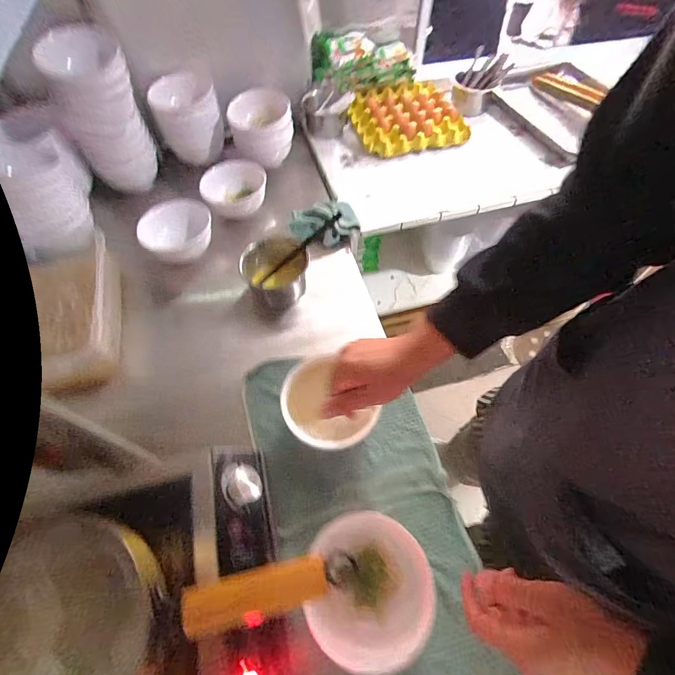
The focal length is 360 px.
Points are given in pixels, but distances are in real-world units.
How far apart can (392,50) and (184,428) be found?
123.4 centimetres

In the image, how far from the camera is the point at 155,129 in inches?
37.17

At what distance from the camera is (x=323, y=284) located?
2.636 ft

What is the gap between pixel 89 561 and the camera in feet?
1.234

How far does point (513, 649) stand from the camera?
12.22 inches

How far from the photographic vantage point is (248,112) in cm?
90.1

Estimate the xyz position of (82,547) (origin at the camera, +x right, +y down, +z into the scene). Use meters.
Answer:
(-0.271, 0.222, 0.380)

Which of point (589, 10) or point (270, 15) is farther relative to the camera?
point (589, 10)

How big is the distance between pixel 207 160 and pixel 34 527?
94.9 centimetres

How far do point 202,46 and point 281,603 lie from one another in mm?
1379

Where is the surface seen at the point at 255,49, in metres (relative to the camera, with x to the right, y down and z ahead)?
(-0.252, -0.886, 1.103)

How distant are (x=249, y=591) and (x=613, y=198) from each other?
460 millimetres

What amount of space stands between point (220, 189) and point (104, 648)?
0.821m

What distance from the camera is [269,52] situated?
1.110 metres

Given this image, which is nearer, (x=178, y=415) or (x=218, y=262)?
(x=178, y=415)

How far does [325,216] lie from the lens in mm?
797

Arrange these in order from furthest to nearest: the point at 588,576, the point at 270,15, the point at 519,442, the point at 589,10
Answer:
the point at 589,10 → the point at 270,15 → the point at 519,442 → the point at 588,576

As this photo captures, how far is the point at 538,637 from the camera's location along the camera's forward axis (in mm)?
308

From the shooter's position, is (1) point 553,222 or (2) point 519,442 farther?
(2) point 519,442

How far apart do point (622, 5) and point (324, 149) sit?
66.92 inches

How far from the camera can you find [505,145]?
1.047 metres

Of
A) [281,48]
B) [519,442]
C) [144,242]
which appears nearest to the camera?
[519,442]

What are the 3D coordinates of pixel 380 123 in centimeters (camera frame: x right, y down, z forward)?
(12.1, -60.2, 100.5)
